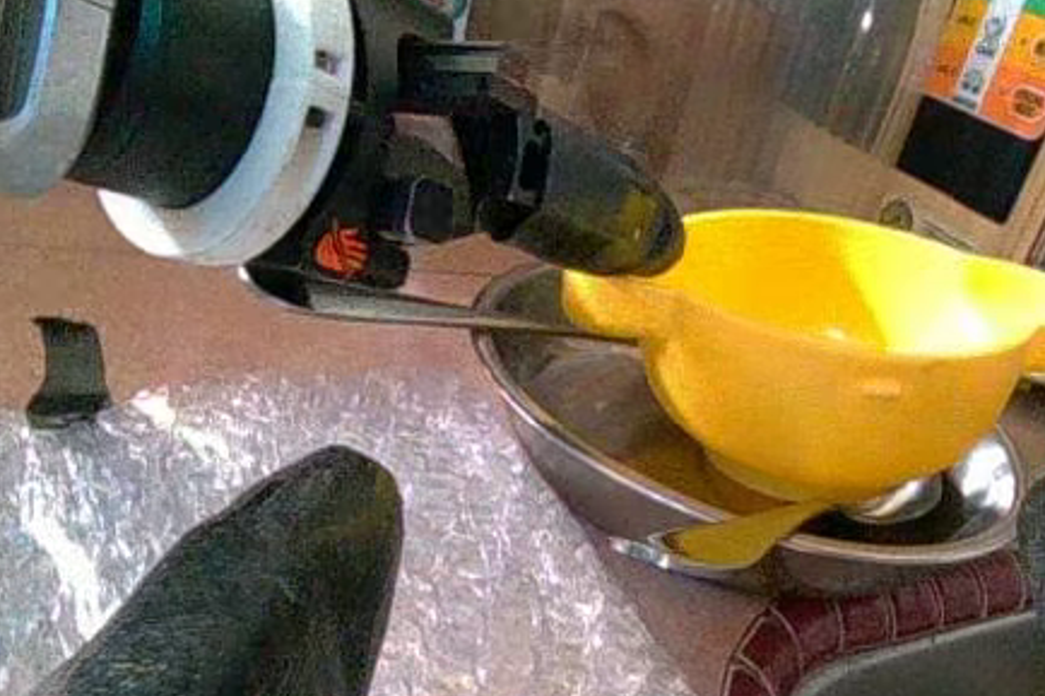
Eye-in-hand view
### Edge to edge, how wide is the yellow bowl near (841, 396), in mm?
Close to 116 millimetres.

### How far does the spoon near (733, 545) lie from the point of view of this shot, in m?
It's 0.213 metres away.

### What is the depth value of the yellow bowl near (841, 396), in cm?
About 22.7 centimetres.

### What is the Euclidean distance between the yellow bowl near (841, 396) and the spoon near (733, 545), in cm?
Around 4.5 centimetres, point to point.

